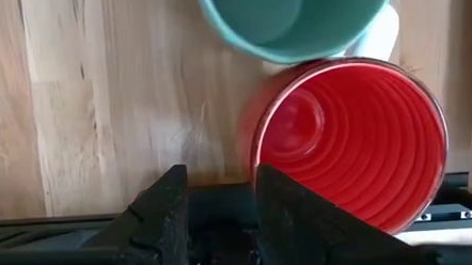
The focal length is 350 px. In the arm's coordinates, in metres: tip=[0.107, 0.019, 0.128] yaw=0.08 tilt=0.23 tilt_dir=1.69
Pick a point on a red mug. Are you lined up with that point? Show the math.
Red mug: pixel (346, 141)
Going straight down, the gripper lands at: (209, 122)
Gap right in the picture: about 0.089 m
Gap up in the picture: about -0.009 m
Picture right, in the arm's axes = (cos(yaw), sin(yaw)) = (cos(0.08), sin(0.08)) = (0.997, 0.080)
Picture up, in the arm's axes = (-sin(yaw), cos(yaw)) = (-0.080, 0.997)
Move = gap right * picture right + gap up * picture up = 0.089 * (0.997, 0.080) + (-0.009) * (-0.080, 0.997) = (0.089, -0.002) m
Target = tip + move = (0.107, 0.019) + (0.089, -0.002) = (0.196, 0.017) m
Length of the move = sqrt(0.089^2 + (-0.002)^2) = 0.089 m
Lined up (within 0.02 m)? 0.089 >= 0.02, so no
